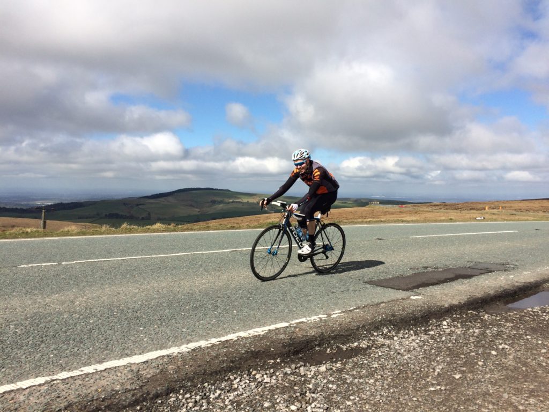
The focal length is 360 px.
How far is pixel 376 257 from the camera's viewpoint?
891cm

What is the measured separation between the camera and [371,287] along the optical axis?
20.1ft

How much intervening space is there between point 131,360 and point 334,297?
10.2 ft

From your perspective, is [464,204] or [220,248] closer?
[220,248]

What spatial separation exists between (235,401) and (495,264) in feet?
25.5

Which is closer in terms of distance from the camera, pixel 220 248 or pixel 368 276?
pixel 368 276

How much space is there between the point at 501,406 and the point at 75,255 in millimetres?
8564

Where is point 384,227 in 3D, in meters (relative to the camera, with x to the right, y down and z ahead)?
(4.95, 0.98, 16.31)

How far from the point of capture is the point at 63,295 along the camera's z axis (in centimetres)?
540

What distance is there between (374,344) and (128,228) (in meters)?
13.3

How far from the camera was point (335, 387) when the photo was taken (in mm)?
2990

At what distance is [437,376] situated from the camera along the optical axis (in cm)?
318

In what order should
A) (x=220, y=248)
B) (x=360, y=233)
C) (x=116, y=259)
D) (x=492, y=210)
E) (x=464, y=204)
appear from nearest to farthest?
(x=116, y=259), (x=220, y=248), (x=360, y=233), (x=492, y=210), (x=464, y=204)

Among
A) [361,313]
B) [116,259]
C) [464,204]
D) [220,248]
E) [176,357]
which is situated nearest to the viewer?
[176,357]

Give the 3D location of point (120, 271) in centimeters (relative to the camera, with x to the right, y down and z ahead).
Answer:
(-294, 126, 694)

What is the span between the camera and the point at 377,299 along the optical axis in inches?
214

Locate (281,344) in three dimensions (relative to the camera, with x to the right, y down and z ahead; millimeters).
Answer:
(76, 1442, 3791)

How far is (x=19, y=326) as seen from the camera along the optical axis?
13.7ft

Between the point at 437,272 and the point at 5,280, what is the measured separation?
7970mm

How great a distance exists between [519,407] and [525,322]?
2.24 metres

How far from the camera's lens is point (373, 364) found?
3.39 metres

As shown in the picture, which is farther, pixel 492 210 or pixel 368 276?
pixel 492 210

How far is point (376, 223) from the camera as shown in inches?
776
